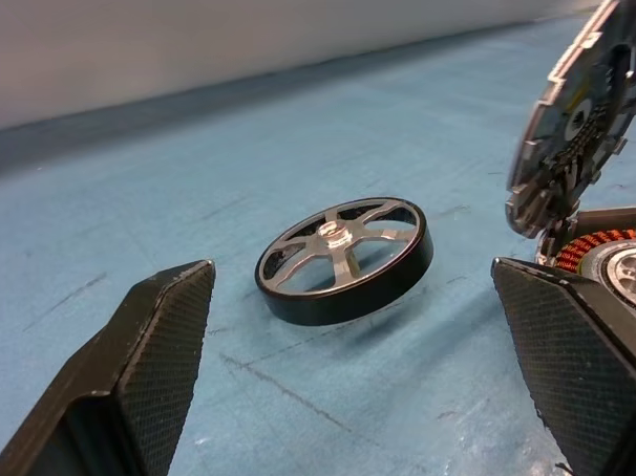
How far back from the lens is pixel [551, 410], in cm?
7.7 cm

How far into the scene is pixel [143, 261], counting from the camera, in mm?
240 mm

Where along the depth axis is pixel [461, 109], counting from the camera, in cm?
40.9 cm

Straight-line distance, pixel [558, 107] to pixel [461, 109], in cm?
31.4 cm

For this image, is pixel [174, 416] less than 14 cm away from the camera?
yes

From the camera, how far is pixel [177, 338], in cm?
8.0 cm

